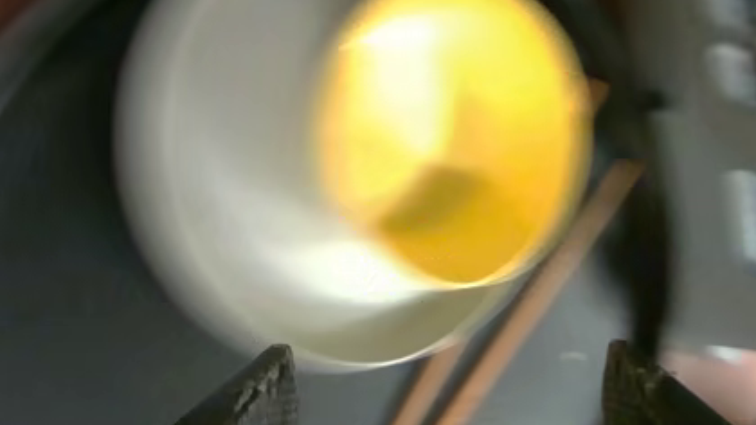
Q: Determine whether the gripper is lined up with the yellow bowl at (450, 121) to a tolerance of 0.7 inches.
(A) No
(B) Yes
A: A
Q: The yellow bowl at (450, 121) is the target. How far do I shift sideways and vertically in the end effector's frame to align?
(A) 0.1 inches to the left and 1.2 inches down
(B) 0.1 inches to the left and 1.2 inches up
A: A
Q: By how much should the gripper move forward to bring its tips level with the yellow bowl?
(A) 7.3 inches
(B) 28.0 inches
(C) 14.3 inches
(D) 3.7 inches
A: A
